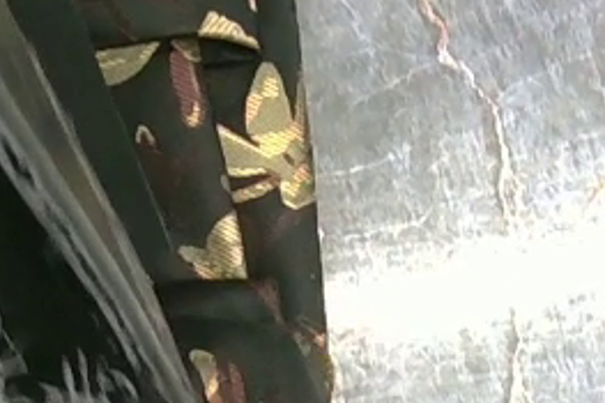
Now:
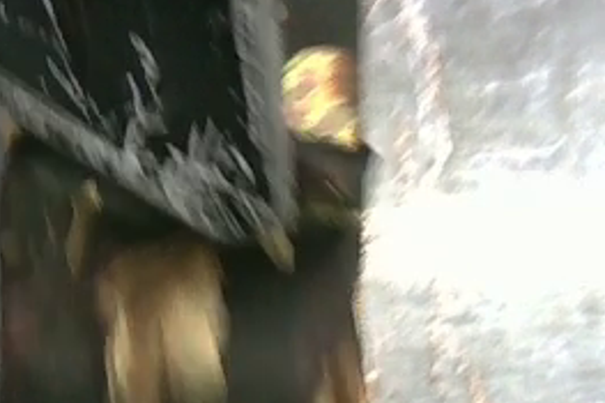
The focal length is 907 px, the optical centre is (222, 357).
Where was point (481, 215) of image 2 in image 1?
[361, 290]
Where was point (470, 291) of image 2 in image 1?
[360, 363]
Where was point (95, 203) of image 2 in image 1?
moved
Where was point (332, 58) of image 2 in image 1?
moved
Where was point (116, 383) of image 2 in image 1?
moved
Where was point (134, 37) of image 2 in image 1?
moved
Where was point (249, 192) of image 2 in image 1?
moved
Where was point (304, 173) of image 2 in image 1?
moved
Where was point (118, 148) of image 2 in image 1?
moved
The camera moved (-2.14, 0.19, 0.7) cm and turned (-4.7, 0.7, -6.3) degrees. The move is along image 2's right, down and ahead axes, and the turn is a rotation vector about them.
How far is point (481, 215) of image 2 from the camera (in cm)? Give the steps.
In image 1: (361, 290)
Lens distortion: small
With the camera's turn undone = (361, 290) rotated by (4.7, -0.7, 6.3) degrees = (362, 230)
Shift in x = 362 - 481 = -119 px
Pixels from centre = 362 - 222 = 140 px
Depth = (focal length * move right - pixels from centre * move ahead) / shift = (907 * (-2.14) - 140 * 0.7) / (-119) = (-1940.98 - 98) / (-119) = -2038.98 / (-119) = 17.1 cm
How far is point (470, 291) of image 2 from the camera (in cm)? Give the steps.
In image 1: (360, 363)
Lens distortion: small
With the camera's turn undone = (360, 363) rotated by (4.7, -0.7, 6.3) degrees = (352, 303)
Shift in x = 352 - 470 = -118 px
Pixels from centre = 352 - 222 = 130 px
Depth = (focal length * move right - pixels from centre * move ahead) / shift = (907 * (-2.14) - 130 * 0.7) / (-118) = (-1940.98 - 91) / (-118) = -2031.98 / (-118) = 17.2 cm
